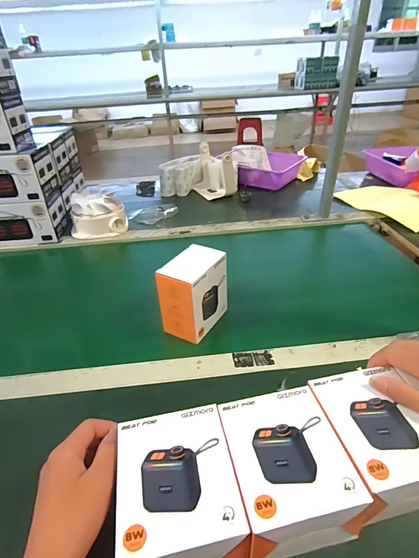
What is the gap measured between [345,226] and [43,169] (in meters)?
0.717

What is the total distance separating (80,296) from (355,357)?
0.674 metres

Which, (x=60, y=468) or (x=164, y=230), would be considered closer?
(x=60, y=468)

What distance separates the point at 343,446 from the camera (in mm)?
291

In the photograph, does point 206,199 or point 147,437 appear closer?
point 147,437

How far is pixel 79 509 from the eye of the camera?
262mm

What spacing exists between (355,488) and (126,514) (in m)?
0.180

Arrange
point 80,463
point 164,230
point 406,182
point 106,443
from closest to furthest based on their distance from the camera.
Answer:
point 80,463 < point 106,443 < point 164,230 < point 406,182

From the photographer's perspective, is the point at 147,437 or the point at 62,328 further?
the point at 62,328

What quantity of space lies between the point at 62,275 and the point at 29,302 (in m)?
0.109

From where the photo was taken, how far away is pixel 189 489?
26.8 cm

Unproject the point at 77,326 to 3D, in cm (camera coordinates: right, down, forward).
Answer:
(-34.5, 12.3, 86.7)

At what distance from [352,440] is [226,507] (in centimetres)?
12.5

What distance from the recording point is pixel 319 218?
0.819m

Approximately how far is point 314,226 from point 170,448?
682mm

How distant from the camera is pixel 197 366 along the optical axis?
17.93 inches

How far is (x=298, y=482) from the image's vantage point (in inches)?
10.58

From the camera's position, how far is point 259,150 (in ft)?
3.584

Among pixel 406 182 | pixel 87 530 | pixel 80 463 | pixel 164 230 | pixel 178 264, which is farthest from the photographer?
pixel 406 182

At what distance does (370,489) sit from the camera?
0.863ft

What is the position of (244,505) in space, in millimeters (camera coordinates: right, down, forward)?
(27, 175, 257)

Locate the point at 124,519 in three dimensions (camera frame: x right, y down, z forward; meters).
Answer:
(-0.065, 0.182, 0.252)

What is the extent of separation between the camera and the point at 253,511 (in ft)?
0.830
